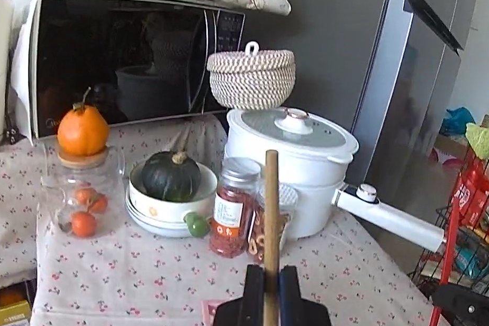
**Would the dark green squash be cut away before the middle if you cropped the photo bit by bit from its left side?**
yes

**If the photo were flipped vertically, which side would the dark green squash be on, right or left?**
left

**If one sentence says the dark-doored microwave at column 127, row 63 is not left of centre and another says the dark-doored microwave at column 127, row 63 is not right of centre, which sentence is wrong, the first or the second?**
the first

